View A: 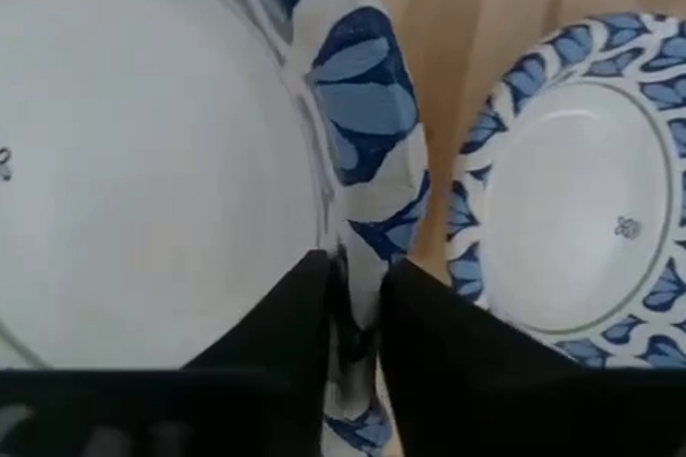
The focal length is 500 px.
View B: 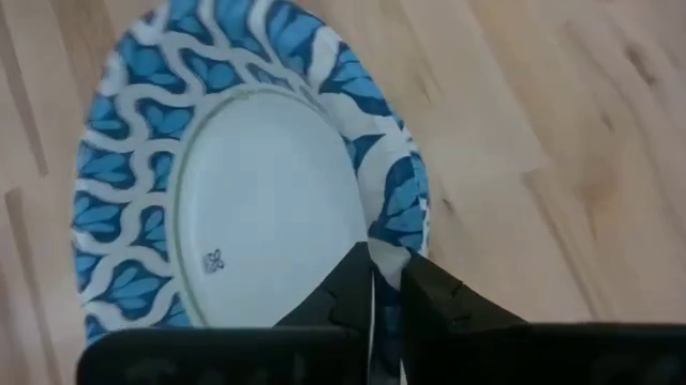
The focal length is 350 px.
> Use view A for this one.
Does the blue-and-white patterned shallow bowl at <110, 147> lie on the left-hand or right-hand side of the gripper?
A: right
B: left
B
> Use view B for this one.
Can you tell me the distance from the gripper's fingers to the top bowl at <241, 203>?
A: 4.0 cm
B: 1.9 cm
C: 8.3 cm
C
